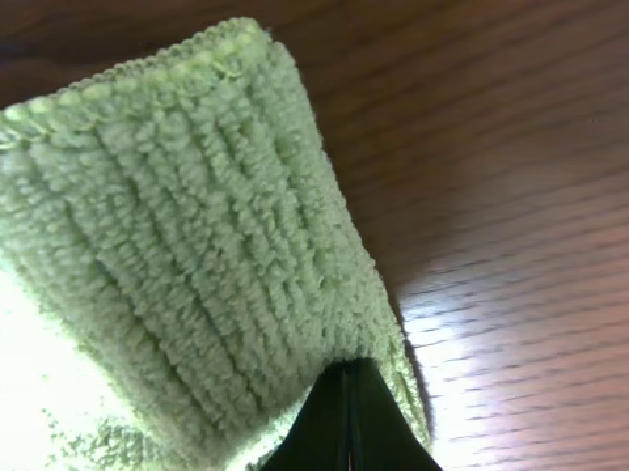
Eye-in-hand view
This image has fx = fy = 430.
Operator: I'd like to know which is nearer the camera: point (x=443, y=420) or point (x=437, y=32).
Robot: point (x=437, y=32)
Operator: Say the depth of point (x=511, y=66). (in inches)
Robot: 2.8
Operator: What is the depth value of point (x=148, y=131) in inches?
Robot: 2.8
